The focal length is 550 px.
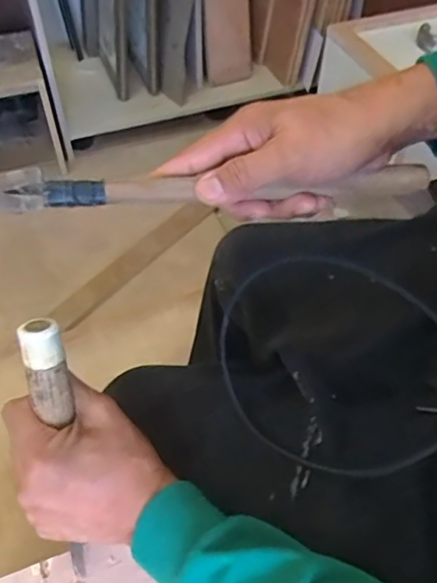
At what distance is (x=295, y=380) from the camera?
0.45m

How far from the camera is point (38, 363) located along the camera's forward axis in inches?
13.63

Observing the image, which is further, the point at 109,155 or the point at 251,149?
the point at 109,155

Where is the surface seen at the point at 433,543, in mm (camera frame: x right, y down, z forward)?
(132, 155, 341)

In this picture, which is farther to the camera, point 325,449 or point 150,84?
point 150,84

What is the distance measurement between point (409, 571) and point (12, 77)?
59.04 inches

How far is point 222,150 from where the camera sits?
0.38 m

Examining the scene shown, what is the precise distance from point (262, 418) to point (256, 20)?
172.1cm

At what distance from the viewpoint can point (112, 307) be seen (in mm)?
1314

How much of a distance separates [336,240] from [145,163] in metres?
1.36

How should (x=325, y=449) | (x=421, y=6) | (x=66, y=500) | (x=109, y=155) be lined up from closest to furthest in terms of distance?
(x=66, y=500) → (x=325, y=449) → (x=421, y=6) → (x=109, y=155)

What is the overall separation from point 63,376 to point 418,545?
24.7 cm

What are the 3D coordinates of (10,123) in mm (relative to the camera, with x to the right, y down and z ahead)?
(-697, -560, 1841)

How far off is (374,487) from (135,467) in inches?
6.22

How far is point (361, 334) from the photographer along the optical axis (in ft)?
1.57

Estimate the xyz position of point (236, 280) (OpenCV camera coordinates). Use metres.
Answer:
(0.020, -0.012, 0.636)

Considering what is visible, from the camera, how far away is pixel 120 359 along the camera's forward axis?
3.798ft

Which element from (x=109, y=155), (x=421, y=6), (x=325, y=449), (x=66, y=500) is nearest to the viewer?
(x=66, y=500)

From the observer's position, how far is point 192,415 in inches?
18.15

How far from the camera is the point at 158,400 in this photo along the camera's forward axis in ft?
1.59

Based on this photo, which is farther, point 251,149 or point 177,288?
point 177,288

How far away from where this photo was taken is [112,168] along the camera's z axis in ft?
5.87

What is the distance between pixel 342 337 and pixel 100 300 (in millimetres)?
941
